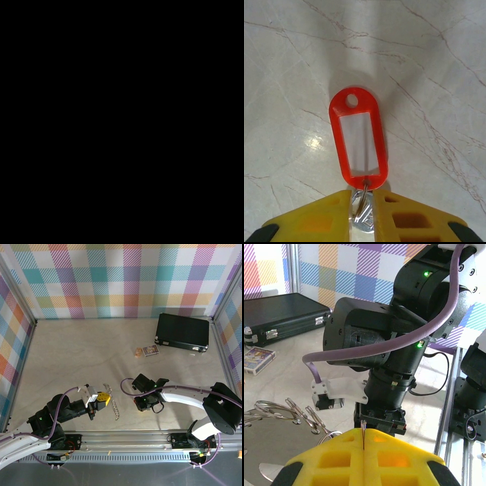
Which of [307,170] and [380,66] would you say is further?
[307,170]

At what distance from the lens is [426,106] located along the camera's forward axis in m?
0.089

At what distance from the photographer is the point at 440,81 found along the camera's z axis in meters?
0.085

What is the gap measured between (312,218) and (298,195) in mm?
47

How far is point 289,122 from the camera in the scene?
0.102m

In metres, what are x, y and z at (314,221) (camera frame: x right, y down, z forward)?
(-0.017, 0.035, 0.072)

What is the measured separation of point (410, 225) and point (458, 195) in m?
0.035

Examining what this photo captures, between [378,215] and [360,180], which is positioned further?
[360,180]

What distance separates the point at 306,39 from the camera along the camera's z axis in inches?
3.53

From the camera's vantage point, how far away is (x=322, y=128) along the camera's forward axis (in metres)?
0.100

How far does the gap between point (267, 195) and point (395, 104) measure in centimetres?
8.9

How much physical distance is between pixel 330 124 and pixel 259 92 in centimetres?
3.8

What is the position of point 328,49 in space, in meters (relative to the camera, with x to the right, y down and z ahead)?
(-0.016, -0.030, 0.089)

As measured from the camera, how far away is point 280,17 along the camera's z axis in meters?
0.089

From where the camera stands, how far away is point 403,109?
9.1 centimetres

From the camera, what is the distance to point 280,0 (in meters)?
0.087

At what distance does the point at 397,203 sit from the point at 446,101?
44mm

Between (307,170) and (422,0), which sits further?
(307,170)

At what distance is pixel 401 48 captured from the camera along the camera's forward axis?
0.084 m

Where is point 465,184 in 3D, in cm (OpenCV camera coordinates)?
(4.4, 2.8, 9.5)

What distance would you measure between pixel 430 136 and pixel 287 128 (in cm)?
6.7
